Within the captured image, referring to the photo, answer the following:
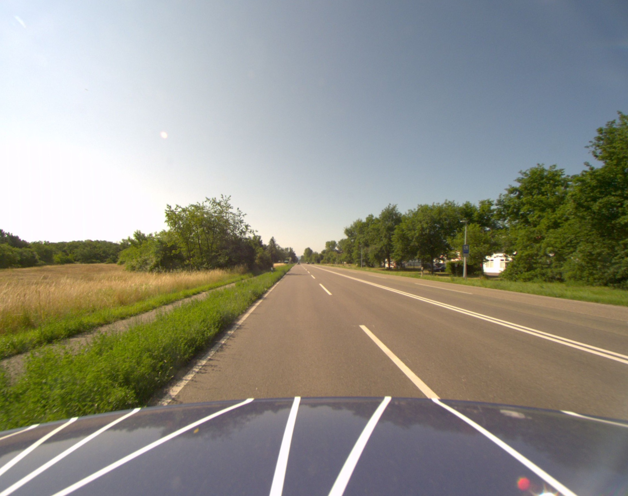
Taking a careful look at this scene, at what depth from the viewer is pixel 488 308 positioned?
9.23 meters

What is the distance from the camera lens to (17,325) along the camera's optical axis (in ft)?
18.8

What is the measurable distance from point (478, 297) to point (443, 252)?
27.3 meters

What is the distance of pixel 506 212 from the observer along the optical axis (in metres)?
32.2

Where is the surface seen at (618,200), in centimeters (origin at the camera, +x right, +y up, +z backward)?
(1683, 260, -1621)

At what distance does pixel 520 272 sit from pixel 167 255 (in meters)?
40.1

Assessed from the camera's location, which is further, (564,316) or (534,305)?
(534,305)

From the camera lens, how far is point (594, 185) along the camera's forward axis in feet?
54.2

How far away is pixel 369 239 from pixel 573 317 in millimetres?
66145

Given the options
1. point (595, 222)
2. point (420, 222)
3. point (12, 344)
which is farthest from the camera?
point (420, 222)

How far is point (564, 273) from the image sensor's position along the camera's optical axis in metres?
21.6

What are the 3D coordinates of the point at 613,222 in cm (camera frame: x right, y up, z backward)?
(1720, 145, -1674)

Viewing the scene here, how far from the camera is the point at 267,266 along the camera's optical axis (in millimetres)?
52254

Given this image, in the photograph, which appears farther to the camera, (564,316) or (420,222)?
(420,222)

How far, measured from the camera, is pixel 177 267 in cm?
3475

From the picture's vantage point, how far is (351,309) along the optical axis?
9.04 meters

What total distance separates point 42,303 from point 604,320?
1568 cm

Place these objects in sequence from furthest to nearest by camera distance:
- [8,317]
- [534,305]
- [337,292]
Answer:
[337,292], [534,305], [8,317]

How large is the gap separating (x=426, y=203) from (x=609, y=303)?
110 ft

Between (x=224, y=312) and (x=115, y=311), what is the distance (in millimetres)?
4817

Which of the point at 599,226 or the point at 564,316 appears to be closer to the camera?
the point at 564,316

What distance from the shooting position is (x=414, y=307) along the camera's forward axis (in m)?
9.11

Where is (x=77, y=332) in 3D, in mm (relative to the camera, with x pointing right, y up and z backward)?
(-5828, -2086, -6091)
